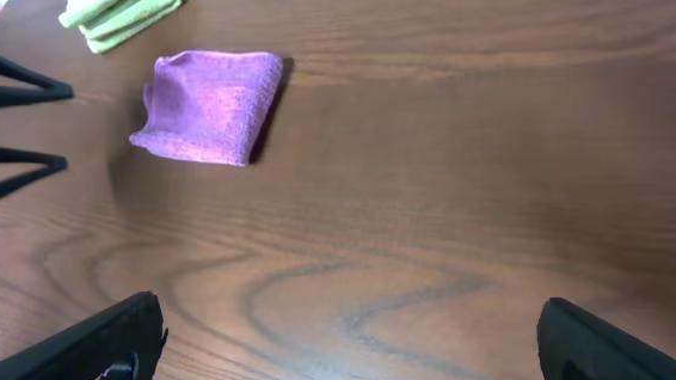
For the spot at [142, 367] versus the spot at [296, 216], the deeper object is the spot at [296, 216].
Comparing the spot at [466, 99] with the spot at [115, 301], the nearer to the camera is the spot at [466, 99].
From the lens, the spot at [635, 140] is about 0.268 m away.
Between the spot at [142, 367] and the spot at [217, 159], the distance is 0.308 m.
